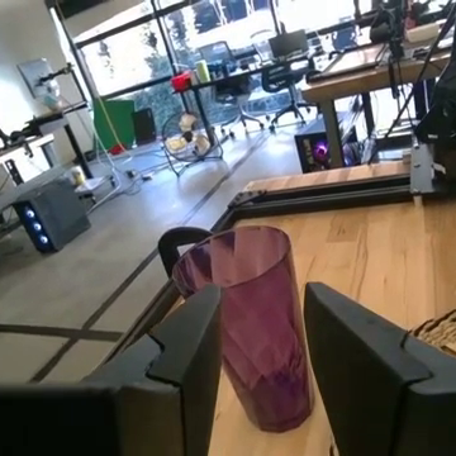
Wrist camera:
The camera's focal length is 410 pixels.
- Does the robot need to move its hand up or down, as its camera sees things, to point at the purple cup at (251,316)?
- Down
